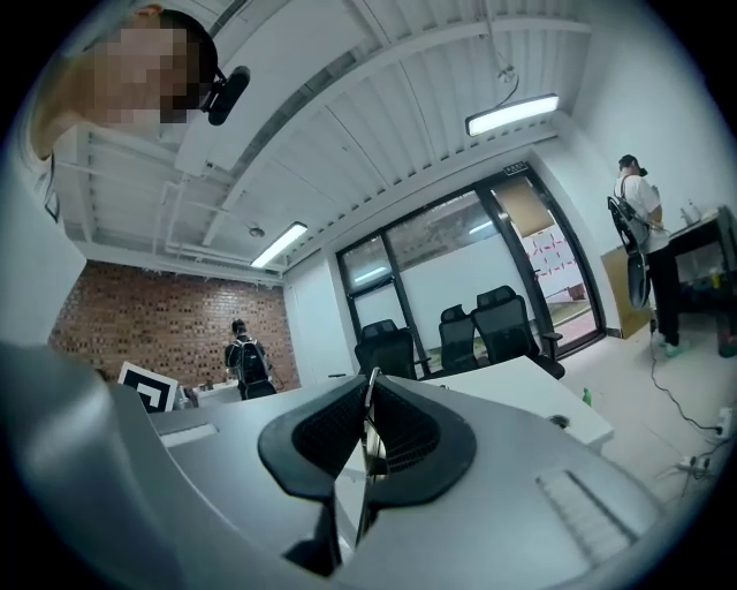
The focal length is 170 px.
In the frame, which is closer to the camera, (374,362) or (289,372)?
(374,362)

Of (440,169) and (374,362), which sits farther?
(440,169)

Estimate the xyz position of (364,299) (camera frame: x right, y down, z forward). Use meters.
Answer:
(-0.097, 0.140, 2.824)

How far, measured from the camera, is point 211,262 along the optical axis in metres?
2.203

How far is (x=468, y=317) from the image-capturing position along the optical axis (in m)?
1.678

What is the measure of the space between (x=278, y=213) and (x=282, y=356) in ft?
7.915

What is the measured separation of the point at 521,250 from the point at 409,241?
156.0cm

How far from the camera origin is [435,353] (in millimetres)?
2231

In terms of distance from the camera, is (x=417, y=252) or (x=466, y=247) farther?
(x=417, y=252)

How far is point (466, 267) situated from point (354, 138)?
2.050 metres

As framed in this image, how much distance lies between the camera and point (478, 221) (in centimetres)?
208.9

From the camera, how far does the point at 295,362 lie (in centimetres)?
301.4

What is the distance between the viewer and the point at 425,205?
2.437 m

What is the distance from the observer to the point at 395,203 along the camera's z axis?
90.64 inches

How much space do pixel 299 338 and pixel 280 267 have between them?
1.384 metres

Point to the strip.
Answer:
[365, 444]

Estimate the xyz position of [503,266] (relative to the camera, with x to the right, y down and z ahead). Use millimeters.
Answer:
(1715, -305, 1896)

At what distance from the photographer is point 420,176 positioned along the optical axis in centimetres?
208.1
